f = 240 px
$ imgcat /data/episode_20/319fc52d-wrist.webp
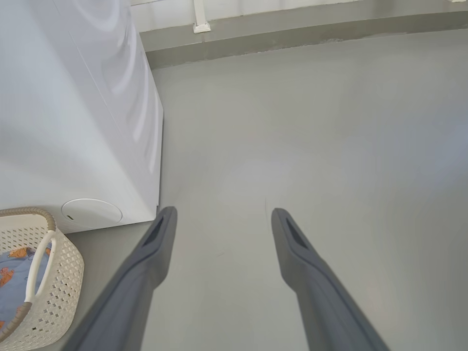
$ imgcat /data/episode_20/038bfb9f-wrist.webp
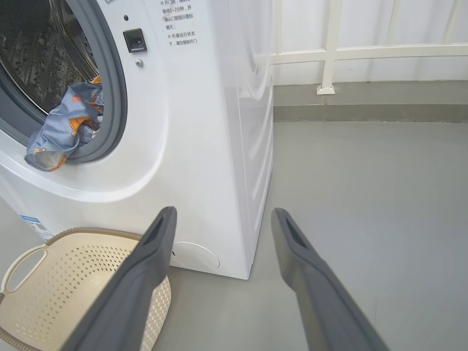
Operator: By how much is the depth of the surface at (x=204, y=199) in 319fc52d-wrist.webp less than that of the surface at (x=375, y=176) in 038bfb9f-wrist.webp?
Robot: 0.163 meters
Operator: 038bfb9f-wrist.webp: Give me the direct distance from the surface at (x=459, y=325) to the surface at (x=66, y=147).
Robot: 0.711 meters
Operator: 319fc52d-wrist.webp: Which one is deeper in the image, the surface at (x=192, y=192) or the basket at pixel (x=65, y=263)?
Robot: the surface at (x=192, y=192)
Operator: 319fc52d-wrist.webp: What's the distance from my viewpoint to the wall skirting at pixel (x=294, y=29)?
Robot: 0.926 meters
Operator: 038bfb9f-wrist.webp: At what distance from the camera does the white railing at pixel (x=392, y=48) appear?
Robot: 0.864 meters
